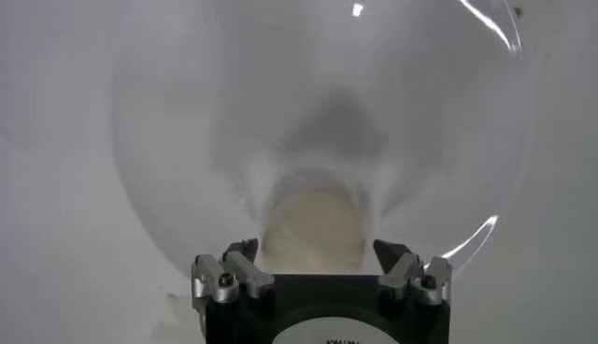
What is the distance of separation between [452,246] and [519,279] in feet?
0.24

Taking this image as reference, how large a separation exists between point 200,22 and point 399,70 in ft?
0.52

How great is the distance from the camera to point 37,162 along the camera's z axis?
24.2 centimetres

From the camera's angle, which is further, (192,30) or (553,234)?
(553,234)

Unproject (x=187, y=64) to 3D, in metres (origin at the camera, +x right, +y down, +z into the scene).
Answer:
(-0.088, -0.083, 0.233)

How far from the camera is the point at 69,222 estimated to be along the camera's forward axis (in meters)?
0.25

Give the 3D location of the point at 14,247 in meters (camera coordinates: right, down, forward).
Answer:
(-0.233, 0.060, 0.246)

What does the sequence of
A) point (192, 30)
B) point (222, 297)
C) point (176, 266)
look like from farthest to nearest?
point (176, 266) → point (192, 30) → point (222, 297)

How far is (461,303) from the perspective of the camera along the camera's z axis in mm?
269

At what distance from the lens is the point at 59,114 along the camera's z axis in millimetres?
240

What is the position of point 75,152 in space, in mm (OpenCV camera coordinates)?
(-182, -16, 243)

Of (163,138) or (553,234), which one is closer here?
(163,138)

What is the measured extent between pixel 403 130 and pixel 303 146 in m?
0.08

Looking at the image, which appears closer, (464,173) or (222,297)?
(222,297)

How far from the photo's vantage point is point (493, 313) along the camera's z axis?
0.894 feet

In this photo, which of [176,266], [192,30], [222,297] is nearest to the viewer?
[222,297]

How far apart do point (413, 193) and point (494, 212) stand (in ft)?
0.24

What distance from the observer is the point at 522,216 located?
0.871 ft

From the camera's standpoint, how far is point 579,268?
0.27m

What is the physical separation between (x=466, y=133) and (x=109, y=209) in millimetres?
300

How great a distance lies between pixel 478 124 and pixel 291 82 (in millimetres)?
157

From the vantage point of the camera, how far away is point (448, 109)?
0.823ft

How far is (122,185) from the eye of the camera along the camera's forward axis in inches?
9.70
